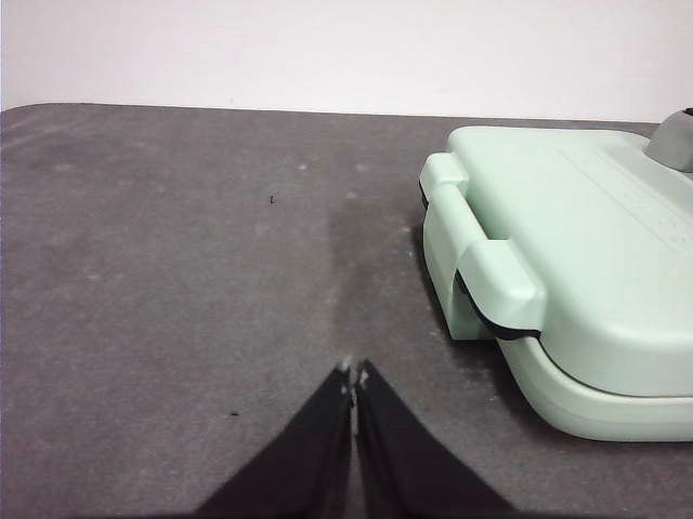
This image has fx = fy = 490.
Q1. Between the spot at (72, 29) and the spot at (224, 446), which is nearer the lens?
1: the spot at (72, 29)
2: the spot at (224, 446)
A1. 2

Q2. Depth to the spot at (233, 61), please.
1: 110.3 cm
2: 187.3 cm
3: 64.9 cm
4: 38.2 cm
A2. 3

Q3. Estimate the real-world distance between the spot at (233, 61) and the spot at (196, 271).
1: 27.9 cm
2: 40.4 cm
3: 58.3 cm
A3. 2

